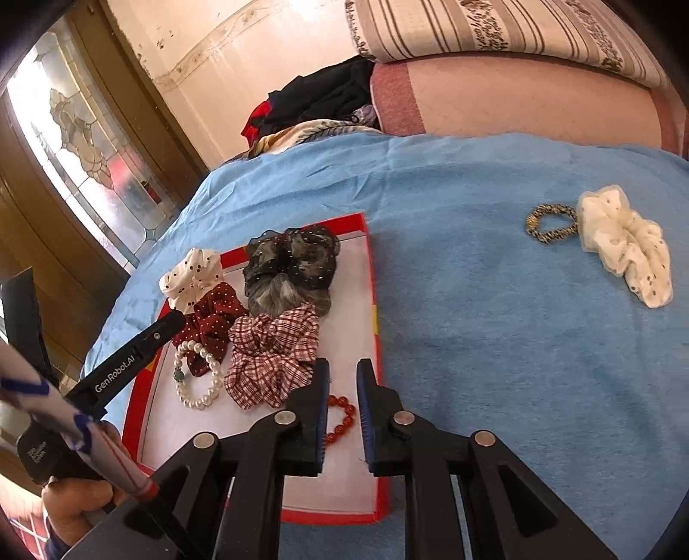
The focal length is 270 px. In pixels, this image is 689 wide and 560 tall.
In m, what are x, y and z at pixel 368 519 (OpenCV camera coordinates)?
(0.016, 0.123, 0.109)

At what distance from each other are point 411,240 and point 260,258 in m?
0.145

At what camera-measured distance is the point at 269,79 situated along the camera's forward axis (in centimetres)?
67.8

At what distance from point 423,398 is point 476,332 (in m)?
0.063

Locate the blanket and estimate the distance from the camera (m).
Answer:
[495, 323], 0.173 m

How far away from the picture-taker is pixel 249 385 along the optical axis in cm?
18.0

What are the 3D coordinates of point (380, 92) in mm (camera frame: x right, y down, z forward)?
(88, -452, 450)

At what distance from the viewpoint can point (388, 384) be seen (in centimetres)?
17.5

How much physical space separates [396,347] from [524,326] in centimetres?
10.1

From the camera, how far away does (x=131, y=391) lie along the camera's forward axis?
21.2 cm

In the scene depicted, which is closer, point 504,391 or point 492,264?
point 504,391

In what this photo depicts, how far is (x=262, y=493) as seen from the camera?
4.8 centimetres

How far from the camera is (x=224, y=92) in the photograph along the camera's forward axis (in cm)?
74.8

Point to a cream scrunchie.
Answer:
[625, 246]

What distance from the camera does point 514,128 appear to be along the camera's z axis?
0.354m

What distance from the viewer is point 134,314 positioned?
1.241 ft

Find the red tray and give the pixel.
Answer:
[370,302]

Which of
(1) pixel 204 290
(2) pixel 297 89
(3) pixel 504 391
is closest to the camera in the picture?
(3) pixel 504 391

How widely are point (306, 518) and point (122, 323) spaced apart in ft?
1.610

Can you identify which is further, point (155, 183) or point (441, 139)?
point (155, 183)

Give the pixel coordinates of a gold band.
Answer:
[551,223]
